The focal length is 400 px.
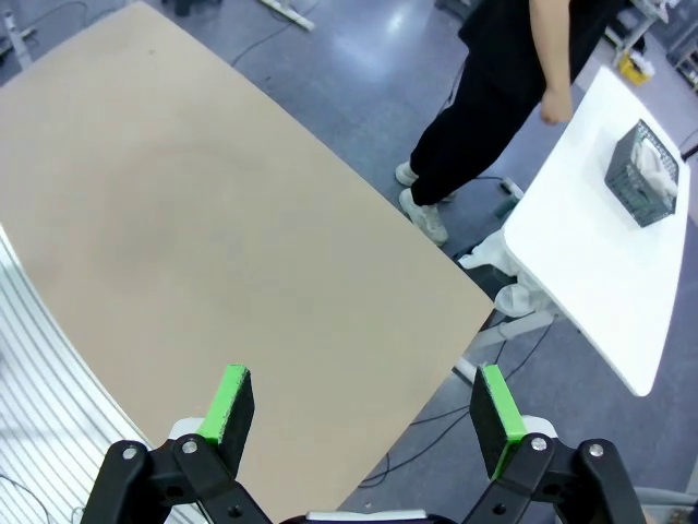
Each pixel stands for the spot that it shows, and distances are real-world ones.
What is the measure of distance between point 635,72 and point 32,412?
5.065 metres

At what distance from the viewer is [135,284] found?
58.7 cm

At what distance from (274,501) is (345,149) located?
1632 mm

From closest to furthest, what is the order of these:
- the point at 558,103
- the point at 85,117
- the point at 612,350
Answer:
1. the point at 85,117
2. the point at 612,350
3. the point at 558,103

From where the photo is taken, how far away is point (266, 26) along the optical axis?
2048 millimetres

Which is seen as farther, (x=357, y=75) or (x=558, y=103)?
(x=357, y=75)

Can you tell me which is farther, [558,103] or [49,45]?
[49,45]

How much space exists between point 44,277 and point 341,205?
56.5cm

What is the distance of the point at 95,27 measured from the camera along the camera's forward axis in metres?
0.738

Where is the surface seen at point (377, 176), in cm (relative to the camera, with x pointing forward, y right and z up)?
(184.3, 13.0, 45.3)

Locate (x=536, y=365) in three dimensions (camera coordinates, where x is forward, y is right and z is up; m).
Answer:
(1.718, 0.888, -0.447)

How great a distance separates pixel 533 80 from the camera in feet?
2.961

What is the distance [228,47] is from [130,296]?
6.296ft

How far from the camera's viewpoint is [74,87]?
2.200ft

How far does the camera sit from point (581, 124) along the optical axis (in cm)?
102.7

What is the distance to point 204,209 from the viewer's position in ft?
2.156

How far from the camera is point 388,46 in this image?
87.32 inches

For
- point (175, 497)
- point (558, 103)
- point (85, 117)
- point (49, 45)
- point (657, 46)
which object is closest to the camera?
point (175, 497)

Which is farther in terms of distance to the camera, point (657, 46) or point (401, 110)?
point (657, 46)

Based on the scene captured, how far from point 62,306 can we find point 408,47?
2.446 m

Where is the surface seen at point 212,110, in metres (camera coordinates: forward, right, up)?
(0.725, -0.281, 0.327)

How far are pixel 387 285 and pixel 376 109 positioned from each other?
1.576 m

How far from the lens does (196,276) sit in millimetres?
616
